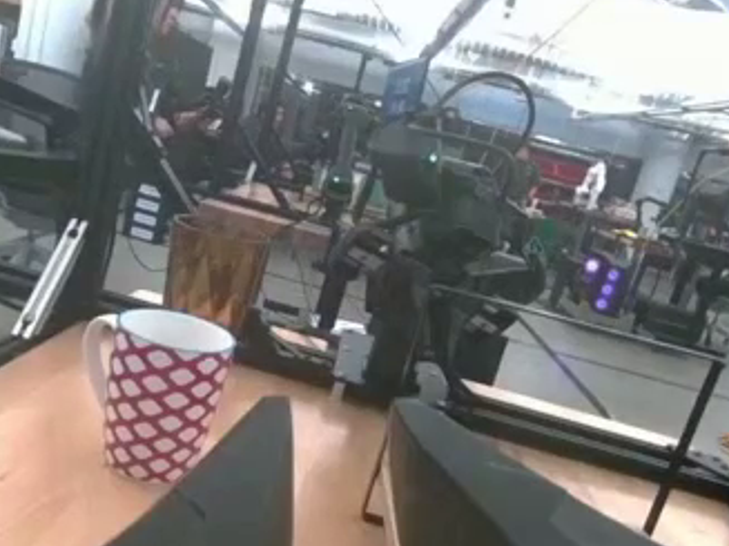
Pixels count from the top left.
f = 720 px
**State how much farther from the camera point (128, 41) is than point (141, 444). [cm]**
24.8 cm.

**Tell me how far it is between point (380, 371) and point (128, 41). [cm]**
42.7 cm.

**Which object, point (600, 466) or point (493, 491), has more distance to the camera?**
Point (600, 466).

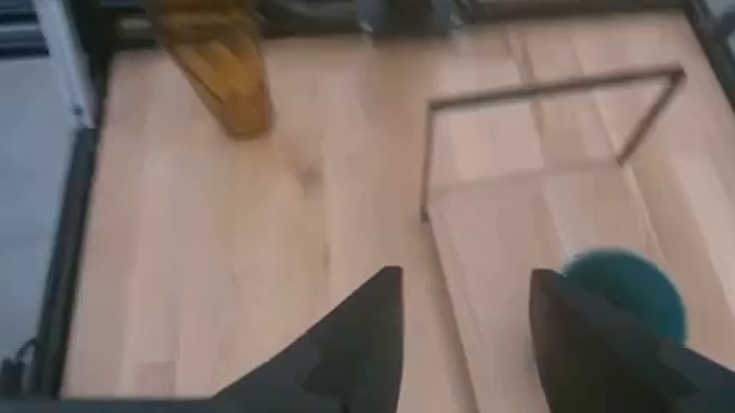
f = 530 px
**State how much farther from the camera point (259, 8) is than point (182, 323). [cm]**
12.6 cm.

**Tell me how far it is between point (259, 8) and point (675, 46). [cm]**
50.8 cm.

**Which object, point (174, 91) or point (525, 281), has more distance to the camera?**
Point (174, 91).

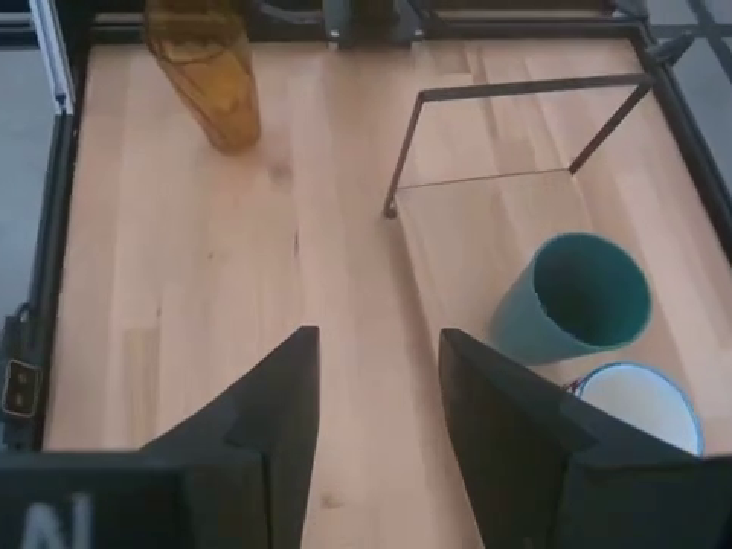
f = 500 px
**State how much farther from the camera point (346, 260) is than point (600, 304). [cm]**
12.7 cm.

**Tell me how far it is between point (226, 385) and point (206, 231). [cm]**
16.1 cm.

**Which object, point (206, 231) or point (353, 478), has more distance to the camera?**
Point (206, 231).

